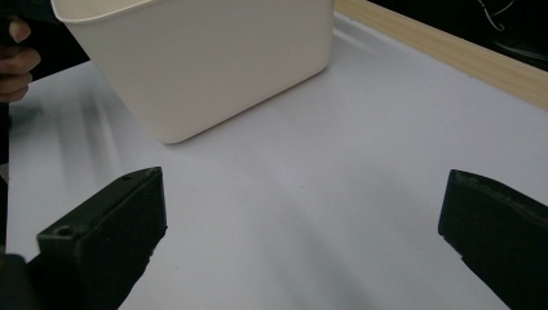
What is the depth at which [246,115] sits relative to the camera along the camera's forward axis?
0.329 meters

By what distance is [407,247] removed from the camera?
0.689ft

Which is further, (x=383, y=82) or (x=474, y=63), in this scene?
(x=474, y=63)

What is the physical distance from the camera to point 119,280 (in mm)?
66

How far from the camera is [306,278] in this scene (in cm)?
20.7

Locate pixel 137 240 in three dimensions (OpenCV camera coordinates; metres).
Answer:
(-0.036, 0.023, 0.073)

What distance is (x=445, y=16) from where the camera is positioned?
1.269m

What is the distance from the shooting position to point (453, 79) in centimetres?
32.6

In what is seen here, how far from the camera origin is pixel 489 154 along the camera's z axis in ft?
0.830

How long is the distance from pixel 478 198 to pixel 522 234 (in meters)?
0.012

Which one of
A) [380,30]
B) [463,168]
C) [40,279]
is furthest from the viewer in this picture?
[380,30]

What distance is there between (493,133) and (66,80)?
1.861ft

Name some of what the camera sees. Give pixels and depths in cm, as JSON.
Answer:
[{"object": "bin", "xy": [195, 66], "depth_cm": 25.4}]

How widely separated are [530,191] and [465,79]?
0.504 feet

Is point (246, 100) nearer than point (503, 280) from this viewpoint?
No

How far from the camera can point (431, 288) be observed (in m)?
0.191

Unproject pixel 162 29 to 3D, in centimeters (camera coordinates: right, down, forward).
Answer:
(-8.7, -9.8, 21.8)

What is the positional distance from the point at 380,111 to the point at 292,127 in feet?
0.318
